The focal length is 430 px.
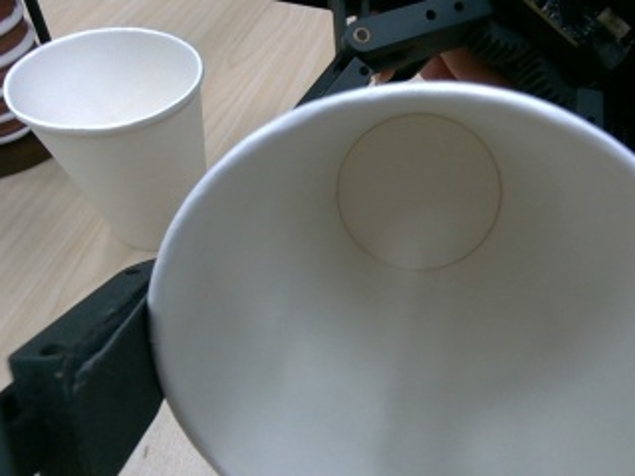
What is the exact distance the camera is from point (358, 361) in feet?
0.313

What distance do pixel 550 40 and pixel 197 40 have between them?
0.322m

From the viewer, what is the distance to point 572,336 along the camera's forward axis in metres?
0.077

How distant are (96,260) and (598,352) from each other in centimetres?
23.3

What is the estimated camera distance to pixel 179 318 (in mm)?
73

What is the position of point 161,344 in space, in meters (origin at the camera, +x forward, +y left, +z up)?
(0.071, 0.025, -0.017)

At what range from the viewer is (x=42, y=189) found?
26.5 cm

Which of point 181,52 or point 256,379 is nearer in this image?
point 256,379

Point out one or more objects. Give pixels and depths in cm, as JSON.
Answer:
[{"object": "single white cup", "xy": [110, 127], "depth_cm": 16.6}]

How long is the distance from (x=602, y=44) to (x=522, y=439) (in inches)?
4.71

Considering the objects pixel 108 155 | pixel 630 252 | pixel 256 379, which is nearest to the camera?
pixel 630 252

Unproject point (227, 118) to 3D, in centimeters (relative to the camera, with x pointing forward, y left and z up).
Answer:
(31.3, 6.4, 8.6)

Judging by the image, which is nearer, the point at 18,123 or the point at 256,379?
the point at 256,379

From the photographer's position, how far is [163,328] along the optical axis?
7.0 cm

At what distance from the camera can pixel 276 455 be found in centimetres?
7.8

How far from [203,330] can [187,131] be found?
13.6cm

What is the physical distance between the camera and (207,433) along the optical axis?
7.4 cm

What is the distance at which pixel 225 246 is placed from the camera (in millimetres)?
77
